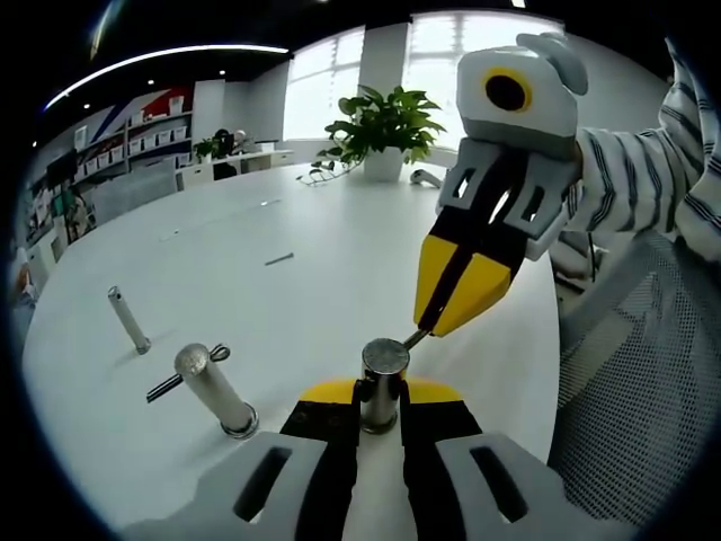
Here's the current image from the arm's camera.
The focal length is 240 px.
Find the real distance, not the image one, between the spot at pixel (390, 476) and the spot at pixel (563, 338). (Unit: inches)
About 9.7 in.
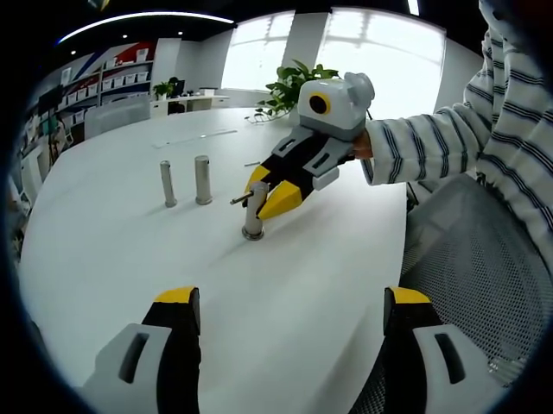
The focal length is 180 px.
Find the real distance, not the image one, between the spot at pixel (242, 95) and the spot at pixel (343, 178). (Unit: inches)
About 142.9 in.
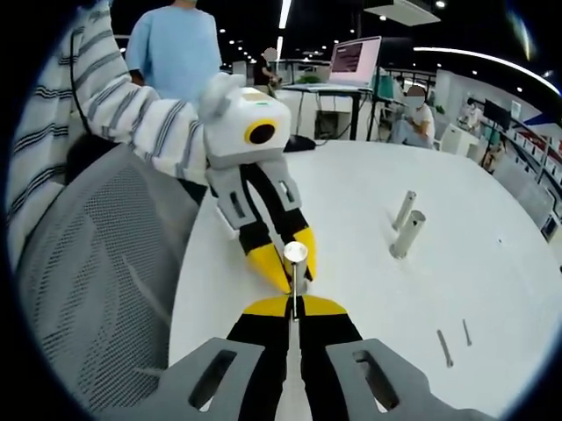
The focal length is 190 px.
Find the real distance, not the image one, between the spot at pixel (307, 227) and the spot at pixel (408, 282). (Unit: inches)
About 5.5 in.
